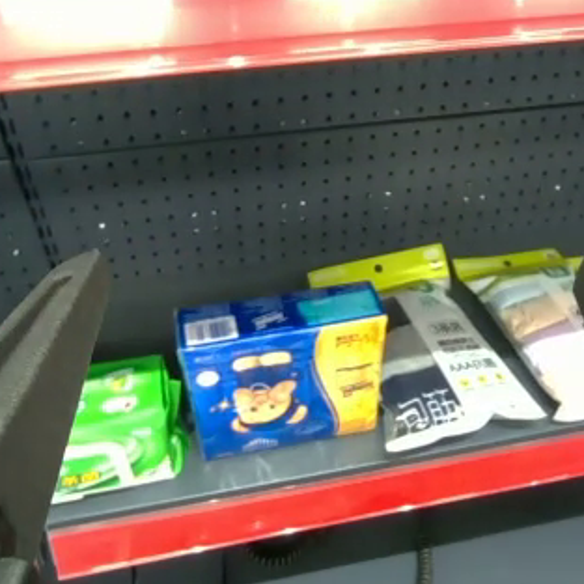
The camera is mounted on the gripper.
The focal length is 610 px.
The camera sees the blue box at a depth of 47.8 cm.
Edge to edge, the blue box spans 15.5 cm.
